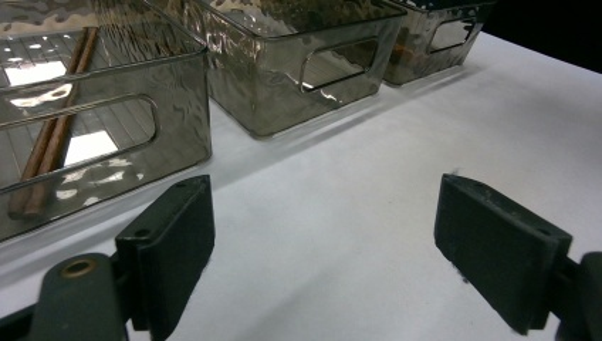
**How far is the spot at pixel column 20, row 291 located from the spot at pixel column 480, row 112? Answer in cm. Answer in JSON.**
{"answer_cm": 36.7}

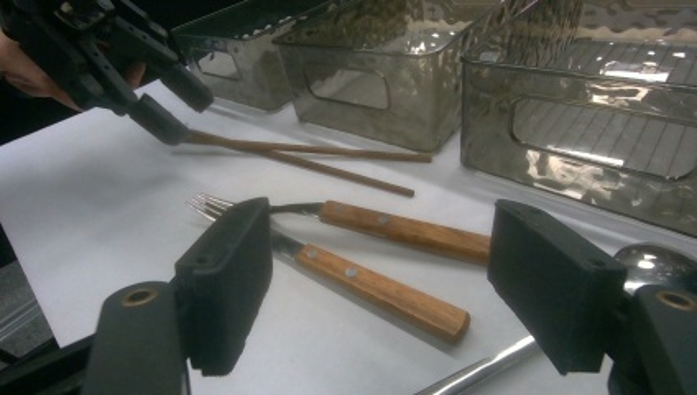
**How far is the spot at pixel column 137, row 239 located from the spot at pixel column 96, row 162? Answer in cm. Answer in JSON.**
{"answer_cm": 15.8}

